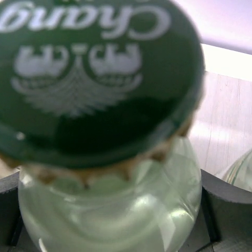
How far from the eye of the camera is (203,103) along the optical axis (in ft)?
0.70

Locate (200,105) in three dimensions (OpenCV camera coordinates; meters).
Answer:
(0.078, -0.022, 0.213)

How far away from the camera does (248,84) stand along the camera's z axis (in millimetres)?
224

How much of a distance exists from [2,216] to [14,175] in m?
0.03

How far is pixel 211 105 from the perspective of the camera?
212 mm

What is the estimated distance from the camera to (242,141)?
19.4 centimetres

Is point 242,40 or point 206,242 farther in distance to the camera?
point 242,40

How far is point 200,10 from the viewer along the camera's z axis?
0.30 metres

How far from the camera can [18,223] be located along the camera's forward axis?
76 millimetres

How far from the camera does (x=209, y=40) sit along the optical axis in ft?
1.09

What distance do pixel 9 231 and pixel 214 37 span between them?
0.36 meters

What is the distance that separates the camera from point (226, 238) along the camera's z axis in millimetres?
62

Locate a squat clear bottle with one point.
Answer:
(113, 204)

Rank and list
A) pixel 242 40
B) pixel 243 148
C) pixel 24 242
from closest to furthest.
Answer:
pixel 24 242
pixel 243 148
pixel 242 40

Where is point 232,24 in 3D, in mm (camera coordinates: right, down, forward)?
(157, -149, 299)

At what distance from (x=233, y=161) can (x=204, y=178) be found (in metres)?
0.12

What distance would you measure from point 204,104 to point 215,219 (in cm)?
16.4

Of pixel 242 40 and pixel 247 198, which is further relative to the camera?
pixel 242 40

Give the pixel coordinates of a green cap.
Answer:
(81,73)
